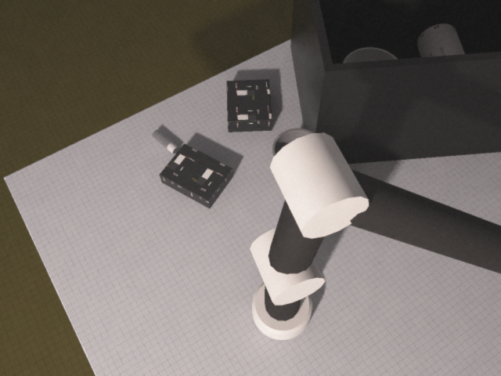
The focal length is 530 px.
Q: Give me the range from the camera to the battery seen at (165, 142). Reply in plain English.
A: The battery seen at (165, 142) lies at roughly 85.2 cm from the camera.
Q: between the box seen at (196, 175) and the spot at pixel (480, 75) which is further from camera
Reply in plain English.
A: Of the box seen at (196, 175) and the spot at pixel (480, 75), the more distant from the viewpoint is the box seen at (196, 175).
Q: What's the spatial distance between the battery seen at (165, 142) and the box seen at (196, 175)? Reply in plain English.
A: Taking depth into account, the battery seen at (165, 142) and the box seen at (196, 175) are 9.0 cm apart.
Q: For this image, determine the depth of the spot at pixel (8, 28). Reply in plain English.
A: From where the picture was taken, the spot at pixel (8, 28) is about 206.3 cm away.
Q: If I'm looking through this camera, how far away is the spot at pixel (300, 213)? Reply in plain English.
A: The spot at pixel (300, 213) appears at a camera distance of 41.9 cm.
